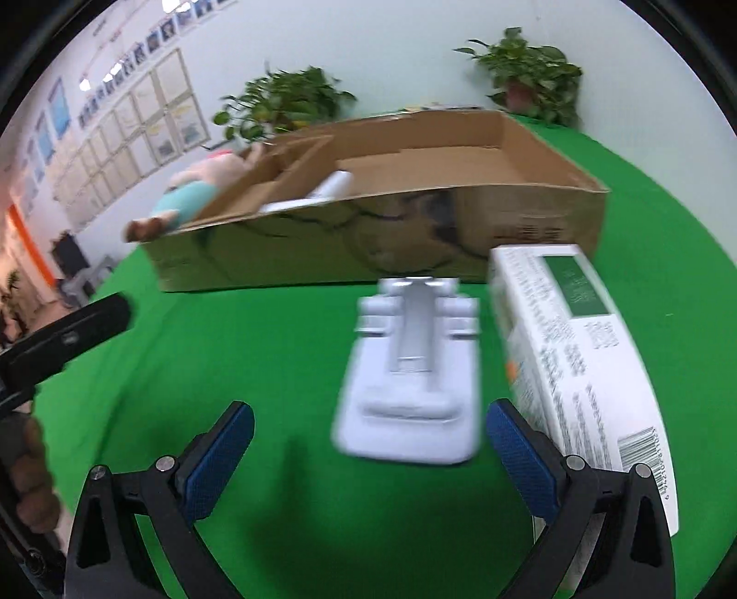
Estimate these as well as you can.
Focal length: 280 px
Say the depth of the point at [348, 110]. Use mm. About 1002 mm.
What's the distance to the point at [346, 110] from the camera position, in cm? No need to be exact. 100 cm.
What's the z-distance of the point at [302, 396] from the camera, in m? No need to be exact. The point at [302, 396] sits about 0.16 m away.
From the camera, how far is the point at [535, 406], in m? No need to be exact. The camera is 0.11 m from the point at [535, 406].
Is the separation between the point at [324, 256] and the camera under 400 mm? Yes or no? Yes.
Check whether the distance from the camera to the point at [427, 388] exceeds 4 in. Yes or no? Yes.
